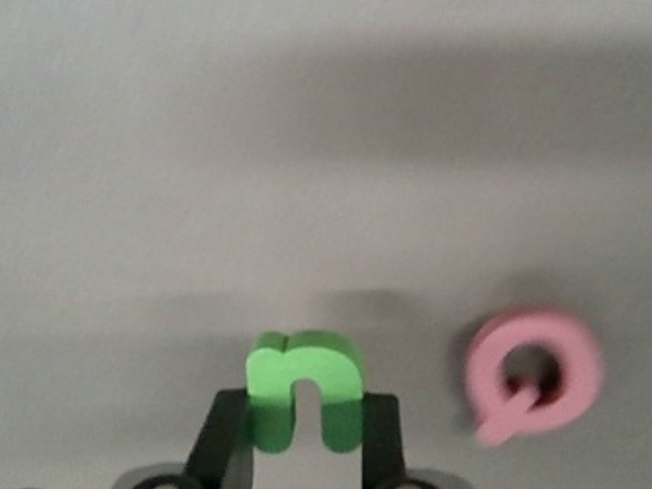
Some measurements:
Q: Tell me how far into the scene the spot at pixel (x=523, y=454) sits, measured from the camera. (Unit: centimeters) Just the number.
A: 20.7
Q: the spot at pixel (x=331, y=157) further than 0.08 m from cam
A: Yes
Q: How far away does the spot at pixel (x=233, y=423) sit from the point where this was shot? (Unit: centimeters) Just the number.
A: 15.1
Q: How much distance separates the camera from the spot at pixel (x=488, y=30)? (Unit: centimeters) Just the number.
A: 17.3
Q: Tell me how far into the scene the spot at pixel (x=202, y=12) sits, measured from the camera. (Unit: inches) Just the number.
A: 7.0
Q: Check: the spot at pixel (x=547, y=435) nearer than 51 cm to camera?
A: Yes
